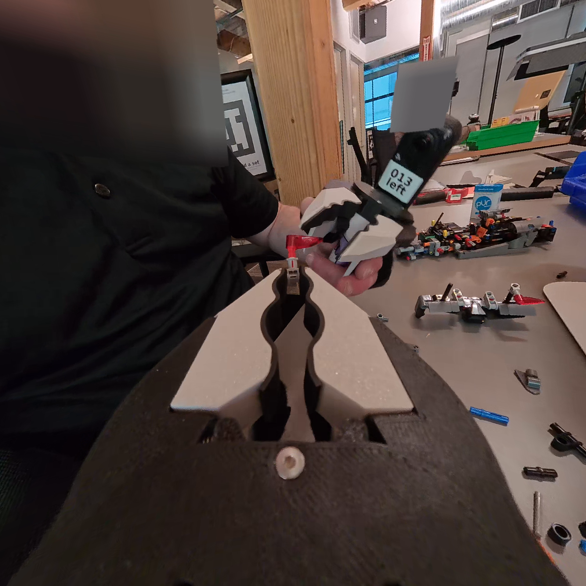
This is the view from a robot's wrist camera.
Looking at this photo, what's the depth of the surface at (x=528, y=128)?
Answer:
Approximately 139.1 centimeters.
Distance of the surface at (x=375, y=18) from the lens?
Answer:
Approximately 460.8 centimeters.
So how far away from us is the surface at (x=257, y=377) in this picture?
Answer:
Approximately 7.1 centimeters.
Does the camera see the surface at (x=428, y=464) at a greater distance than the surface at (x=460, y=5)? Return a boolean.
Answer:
False
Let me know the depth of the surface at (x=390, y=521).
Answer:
Approximately 4.2 centimeters.
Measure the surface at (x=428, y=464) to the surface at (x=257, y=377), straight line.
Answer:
Approximately 4.5 centimeters.
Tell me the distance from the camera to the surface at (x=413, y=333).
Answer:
Approximately 29.2 centimeters.
